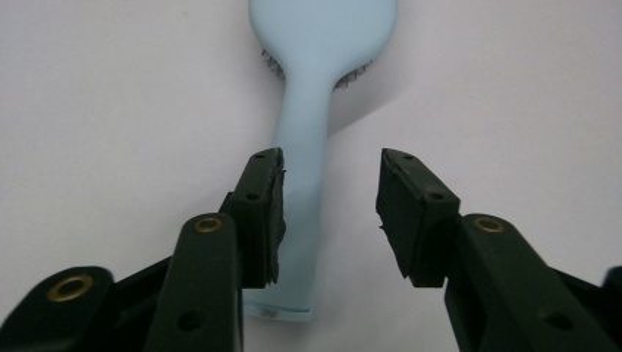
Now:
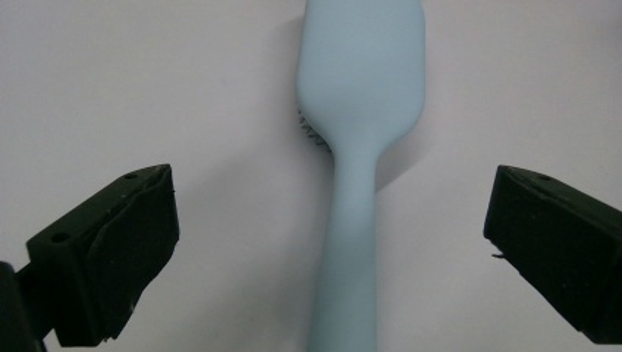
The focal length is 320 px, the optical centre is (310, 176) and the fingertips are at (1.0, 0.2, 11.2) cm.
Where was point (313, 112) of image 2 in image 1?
[264, 30]
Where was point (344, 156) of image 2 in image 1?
[295, 77]
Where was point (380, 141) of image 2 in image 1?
[338, 62]
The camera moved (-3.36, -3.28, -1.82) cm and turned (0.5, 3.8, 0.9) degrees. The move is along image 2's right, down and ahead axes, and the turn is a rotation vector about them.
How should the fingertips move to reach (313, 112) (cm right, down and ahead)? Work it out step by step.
In image 1: (264, 30)
Lens distortion: small
With the camera's turn undone = (264, 30) rotated by (-0.5, -3.8, -0.9) degrees = (240, 33)
Disparity in y = 33 - 112 = -79 px
Pixels from centre = 33 - 176 = -143 px
Depth = (focal length · move down - pixels from centre · move ahead) / disparity = (320 · (-3.28) - (-143) · (-1.82)) / (-79) = (-1049.6 - 260.26) / (-79) = -1309.86 / (-79) = 16.6 cm
Right of the camera = (x - centre x) · depth / focal length = (313 - 310) · 16.6 / 320 = 0.2 cm
Down from the camera = (y - centre y) · depth / focal length = (112 - 176) · 16.6 / 320 = -3.3 cm
From the fingertips = (right, down, depth) - fingertips = (0.2, -3.3, 16.6) - (1.0, 0.2, 11.2) = (-0.8, -3.5, 5.4) cm
If I closed now, would that point be between the fingertips? no
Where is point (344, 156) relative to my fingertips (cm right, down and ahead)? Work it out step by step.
In image 1: (295, 77)
Lens distortion: small
With the camera's turn undone = (295, 77) rotated by (-0.5, -3.8, -0.9) degrees = (272, 80)
Disparity in y = 80 - 156 = -76 px
Pixels from centre = 80 - 176 = -96 px
Depth = (focal length · move down - pixels from centre · move ahead) / disparity = (320 · (-3.28) - (-96) · (-1.82)) / (-76) = (-1049.6 - 174.72) / (-76) = -1224.32 / (-76) = 16.1 cm
Right of the camera = (x - centre x) · depth / focal length = (344 - 310) · 16.1 / 320 = 1.7 cm
Down from the camera = (y - centre y) · depth / focal length = (156 - 176) · 16.1 / 320 = -1.0 cm
From the fingertips = (right, down, depth) - fingertips = (1.7, -1.0, 16.1) - (1.0, 0.2, 11.2) = (0.7, -1.2, 4.9) cm
If I closed now, would that point be between the fingertips? no
